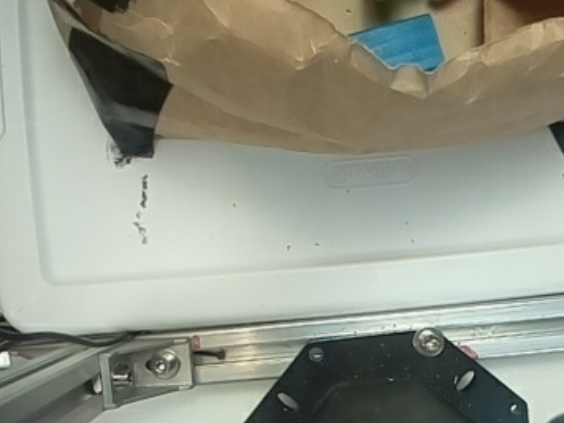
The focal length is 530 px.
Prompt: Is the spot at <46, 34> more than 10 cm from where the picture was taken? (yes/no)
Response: yes

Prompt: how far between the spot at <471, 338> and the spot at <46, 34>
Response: roughly 28.2 cm

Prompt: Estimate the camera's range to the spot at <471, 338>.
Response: Depth: 26.1 cm.

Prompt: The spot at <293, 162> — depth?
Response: It's roughly 27.9 cm from the lens.

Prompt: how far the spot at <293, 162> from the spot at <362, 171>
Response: Around 3.6 cm, point to point.

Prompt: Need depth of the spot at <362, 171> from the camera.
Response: About 27.5 cm.

